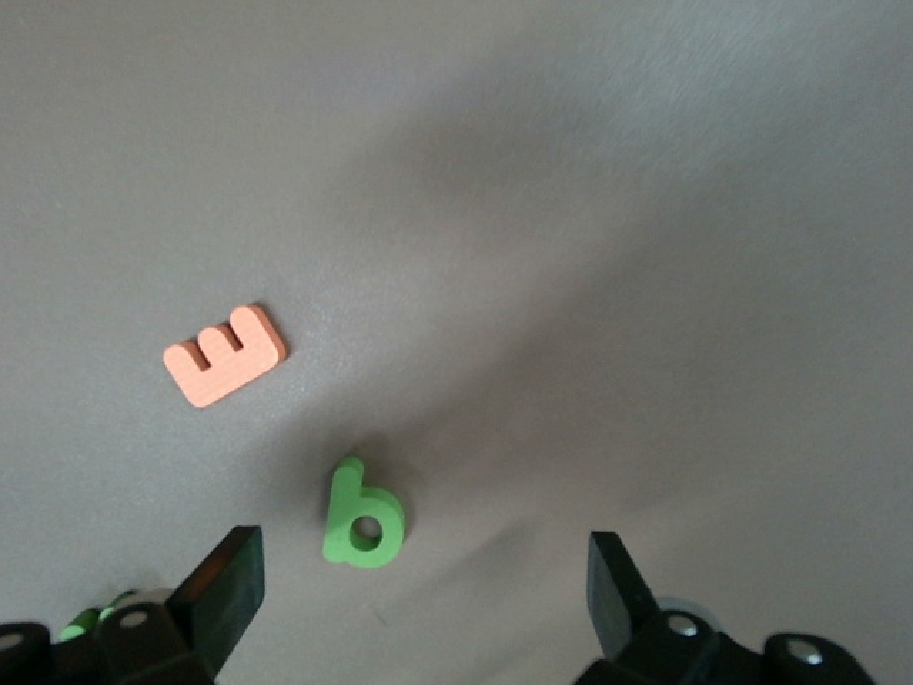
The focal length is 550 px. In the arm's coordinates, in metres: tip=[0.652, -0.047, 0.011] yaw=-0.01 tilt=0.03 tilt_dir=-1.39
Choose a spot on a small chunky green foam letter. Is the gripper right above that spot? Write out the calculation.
Small chunky green foam letter: at (353, 503)
Where the gripper would land: (429, 532)
Offset right in the image ≈ -0.023 m
Offset up in the image ≈ 0.014 m
Image right, in the arm's axes = (cos(yaw), sin(yaw)) = (cos(-0.01), sin(-0.01)) = (1.000, -0.010)
Image up, in the arm's axes = (-sin(yaw), cos(yaw)) = (0.010, 1.000)
Move = offset right × image right + offset up × image up = -0.023 × (1.000, -0.010) + 0.014 × (0.010, 1.000) = (-0.023, 0.014) m
New position = tip + move = (0.652, -0.047) + (-0.023, 0.014) = (0.629, -0.033) m
Distance to move = √((-0.023)² + 0.014²) = 0.027 m
Lined up (within 0.02 m)? 0.027 ≥ 0.02, so no
